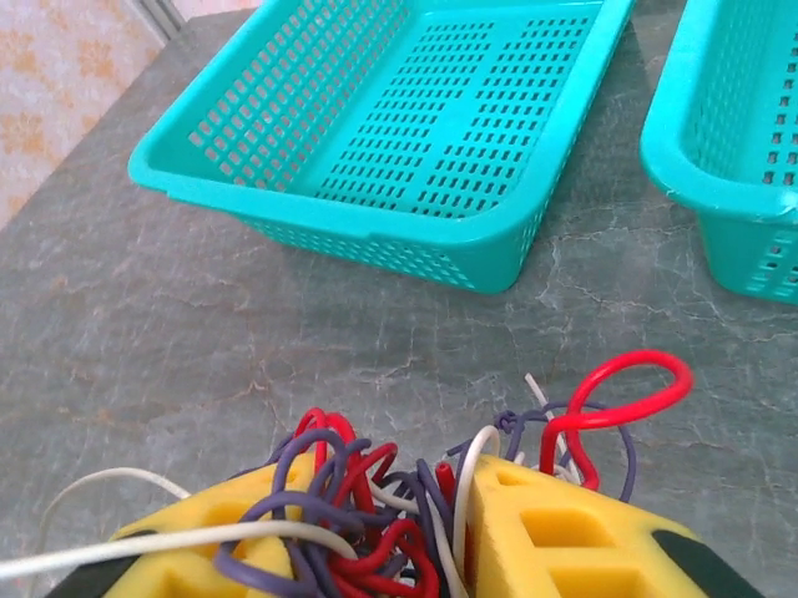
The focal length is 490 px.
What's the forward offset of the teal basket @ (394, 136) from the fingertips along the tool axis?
13.2 in from the fingertips.

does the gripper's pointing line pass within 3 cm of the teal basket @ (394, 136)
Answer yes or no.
Yes

